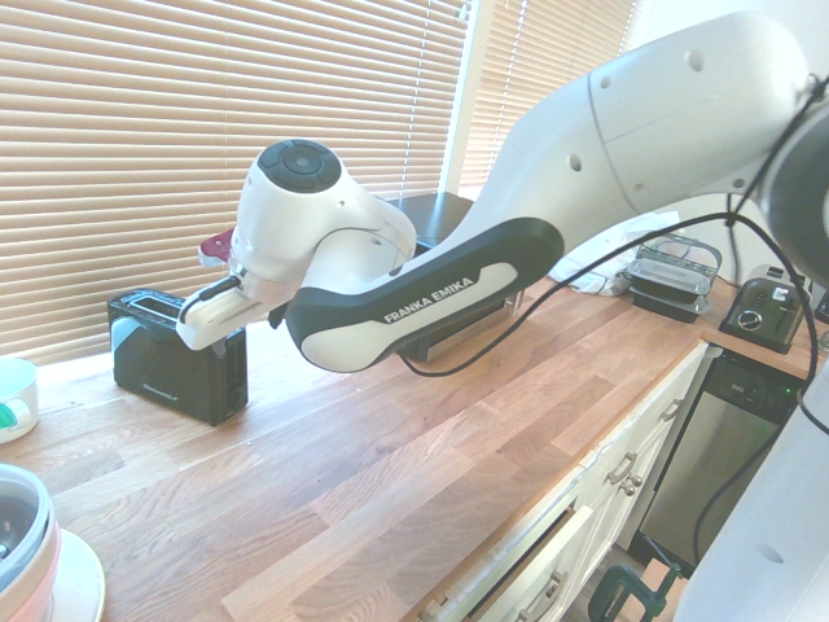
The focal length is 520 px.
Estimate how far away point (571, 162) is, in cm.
34.6
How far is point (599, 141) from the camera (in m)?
0.335
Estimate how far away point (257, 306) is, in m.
0.606
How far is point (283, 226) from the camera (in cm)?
45.7
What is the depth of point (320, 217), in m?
0.460
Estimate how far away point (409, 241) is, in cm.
51.6
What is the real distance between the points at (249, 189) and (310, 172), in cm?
5.7
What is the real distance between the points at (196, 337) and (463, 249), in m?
0.336
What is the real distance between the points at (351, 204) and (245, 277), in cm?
14.9
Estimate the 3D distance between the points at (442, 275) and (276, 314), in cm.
39.5
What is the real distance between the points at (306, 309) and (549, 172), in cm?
22.4
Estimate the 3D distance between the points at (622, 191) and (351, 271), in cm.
22.8
